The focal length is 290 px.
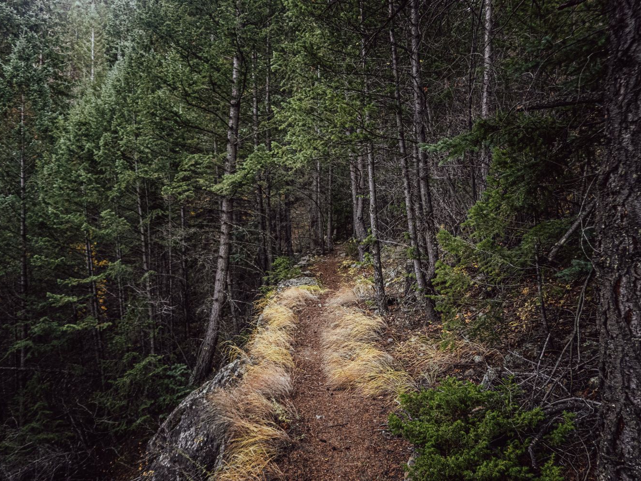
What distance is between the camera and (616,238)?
1758mm

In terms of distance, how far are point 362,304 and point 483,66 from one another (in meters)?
5.32

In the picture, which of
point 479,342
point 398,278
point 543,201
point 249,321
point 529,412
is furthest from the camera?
point 249,321

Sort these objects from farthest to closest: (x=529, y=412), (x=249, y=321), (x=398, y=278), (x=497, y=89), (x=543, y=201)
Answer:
1. (x=249, y=321)
2. (x=398, y=278)
3. (x=497, y=89)
4. (x=543, y=201)
5. (x=529, y=412)

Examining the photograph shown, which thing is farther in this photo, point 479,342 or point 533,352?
point 479,342

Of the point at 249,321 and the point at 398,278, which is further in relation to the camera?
the point at 249,321

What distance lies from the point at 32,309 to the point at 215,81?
386 inches

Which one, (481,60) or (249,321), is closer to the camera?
(481,60)

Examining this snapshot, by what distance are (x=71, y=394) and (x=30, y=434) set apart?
7.00 feet

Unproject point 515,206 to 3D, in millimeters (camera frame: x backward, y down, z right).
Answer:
(-2773, -318, 1820)

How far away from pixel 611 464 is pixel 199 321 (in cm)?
1327

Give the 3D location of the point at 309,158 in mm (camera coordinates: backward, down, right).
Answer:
(-5750, -1637, -240)

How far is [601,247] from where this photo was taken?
6.10ft

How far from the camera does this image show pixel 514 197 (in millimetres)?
2680

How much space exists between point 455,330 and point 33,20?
23.2 metres

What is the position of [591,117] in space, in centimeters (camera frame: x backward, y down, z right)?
(-231, -95, 209)

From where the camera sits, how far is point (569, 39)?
88.4 inches

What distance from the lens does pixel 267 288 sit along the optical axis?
1058 cm

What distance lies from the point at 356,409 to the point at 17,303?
1199cm

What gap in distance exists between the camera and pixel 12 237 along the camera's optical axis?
8.78 metres

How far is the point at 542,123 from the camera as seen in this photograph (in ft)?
7.74

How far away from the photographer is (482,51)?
493 cm

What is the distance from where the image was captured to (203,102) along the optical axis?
26.4 ft
